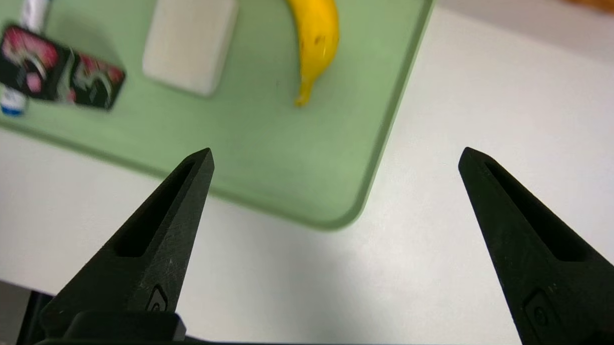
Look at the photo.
Estimate how far from the lens point (451, 241) is. Roughly 30.8 cm.
Could you estimate how far point (35, 269) is from the camera? Its depth is about 30.7 cm.
what depth is point (282, 228) at Somewhere near 30.6 cm.
Guess how far point (583, 49) is from the lens. Its depth is about 29.5 cm.
In this photo, does point (264, 264) lie less than 20 cm from the point the shot was taken from? (yes/no) no
How far away from the viewer does point (41, 209) sit? It's about 30.2 cm away.
I need the actual distance from point (583, 49) to point (41, 209), not the on-screen one. Close to 52.4 cm.
